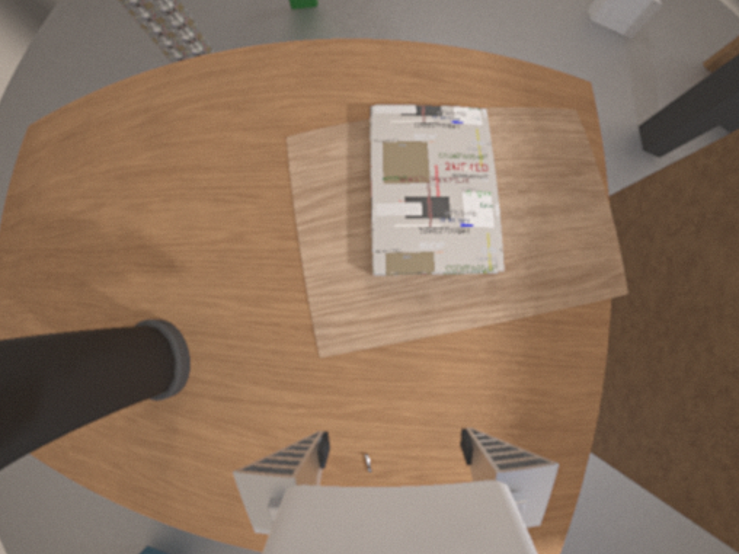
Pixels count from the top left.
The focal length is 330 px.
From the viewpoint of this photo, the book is 29.4 centimeters away.
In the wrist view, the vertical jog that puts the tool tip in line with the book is 13.9 centimeters up.
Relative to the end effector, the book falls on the right.
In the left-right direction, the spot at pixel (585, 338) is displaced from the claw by 21.0 centimeters to the right.
